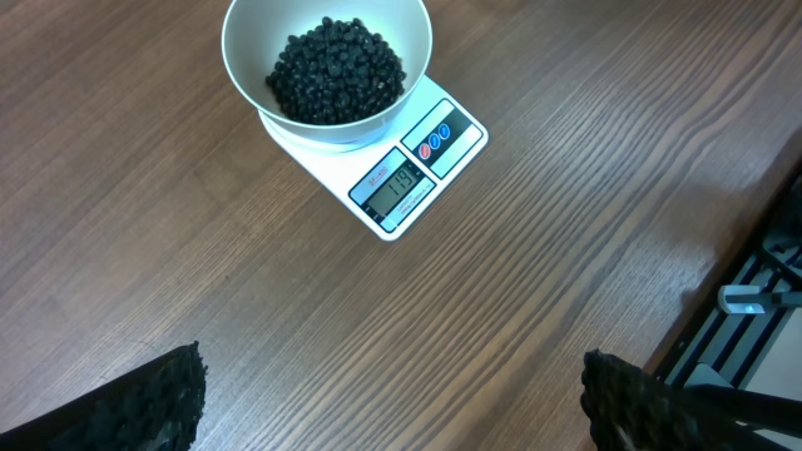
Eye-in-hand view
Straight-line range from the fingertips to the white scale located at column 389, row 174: 29.8 cm.
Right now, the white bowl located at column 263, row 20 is 35.5 cm from the gripper tips.
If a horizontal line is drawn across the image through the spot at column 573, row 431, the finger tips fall above it.
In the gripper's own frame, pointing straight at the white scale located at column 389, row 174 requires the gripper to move down.
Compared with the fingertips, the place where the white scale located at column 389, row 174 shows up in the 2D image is higher.
